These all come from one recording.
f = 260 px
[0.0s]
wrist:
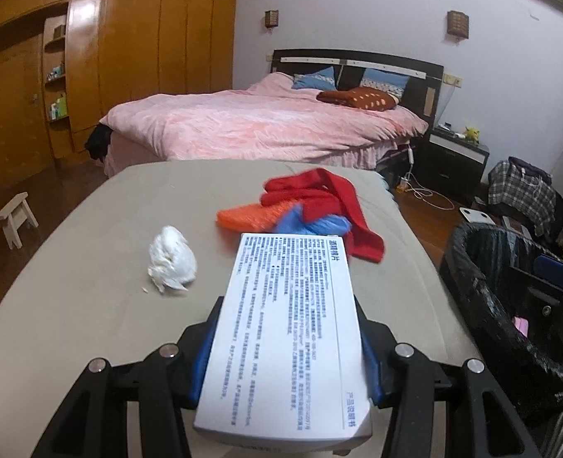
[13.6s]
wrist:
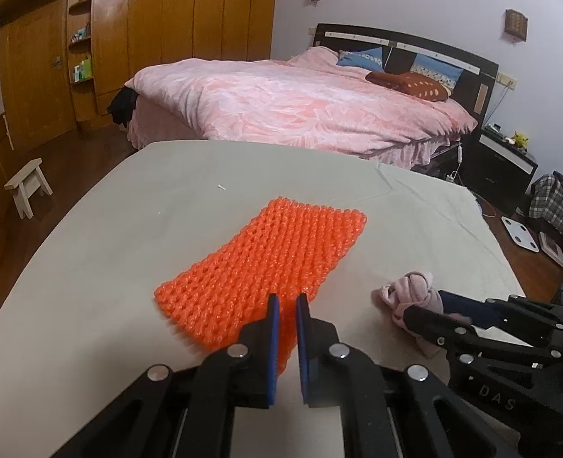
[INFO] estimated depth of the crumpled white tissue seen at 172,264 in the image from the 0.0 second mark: 21 centimeters
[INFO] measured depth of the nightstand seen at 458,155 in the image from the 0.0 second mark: 148 centimeters
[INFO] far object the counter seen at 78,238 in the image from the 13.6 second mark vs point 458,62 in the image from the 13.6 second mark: point 458,62 in the image from the 13.6 second mark
